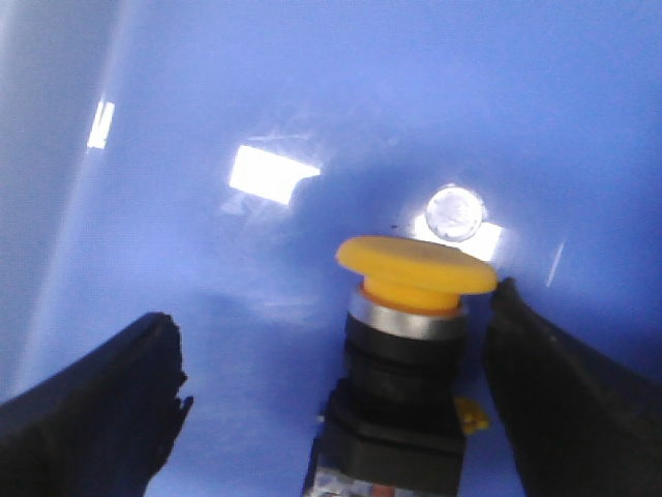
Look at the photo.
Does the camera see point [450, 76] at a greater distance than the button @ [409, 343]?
Yes.
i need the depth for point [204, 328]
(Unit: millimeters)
Point [204, 328] sits about 149 millimeters away.
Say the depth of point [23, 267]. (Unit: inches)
Estimated at 5.6 inches.
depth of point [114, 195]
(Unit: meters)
0.149 meters.
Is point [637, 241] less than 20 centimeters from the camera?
Yes.
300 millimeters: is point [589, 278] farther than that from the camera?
No.
